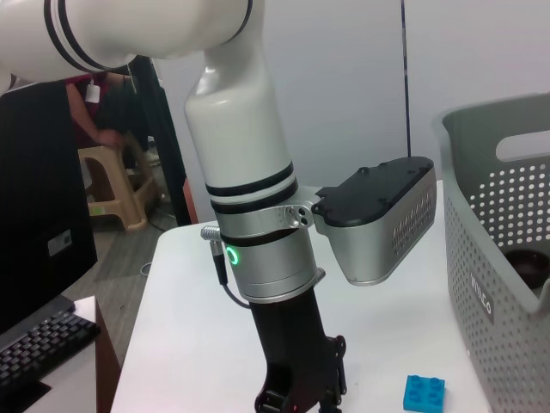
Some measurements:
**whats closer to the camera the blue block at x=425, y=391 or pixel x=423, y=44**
I'd say the blue block at x=425, y=391.

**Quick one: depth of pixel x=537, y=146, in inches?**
Its depth is about 33.4 in.

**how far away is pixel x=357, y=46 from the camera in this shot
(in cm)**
Roughly 82.1 cm from the viewpoint.

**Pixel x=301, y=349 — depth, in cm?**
Roughly 37.7 cm from the viewpoint.

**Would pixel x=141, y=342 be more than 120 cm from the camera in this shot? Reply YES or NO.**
NO

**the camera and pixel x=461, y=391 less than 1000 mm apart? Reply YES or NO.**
YES

